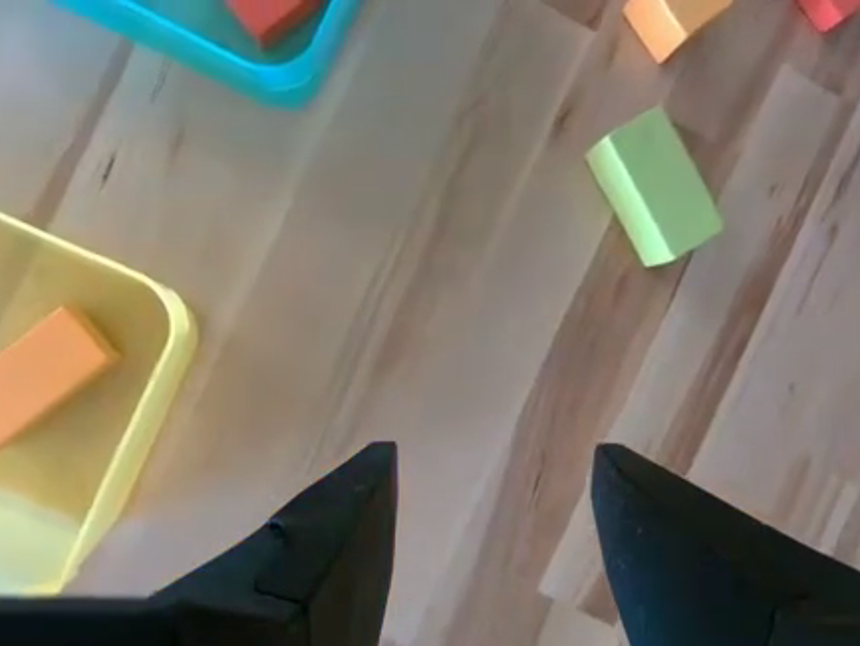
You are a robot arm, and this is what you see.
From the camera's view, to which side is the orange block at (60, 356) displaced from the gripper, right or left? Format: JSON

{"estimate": "left"}

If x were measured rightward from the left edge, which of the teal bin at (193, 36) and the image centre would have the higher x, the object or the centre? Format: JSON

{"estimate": "the centre"}

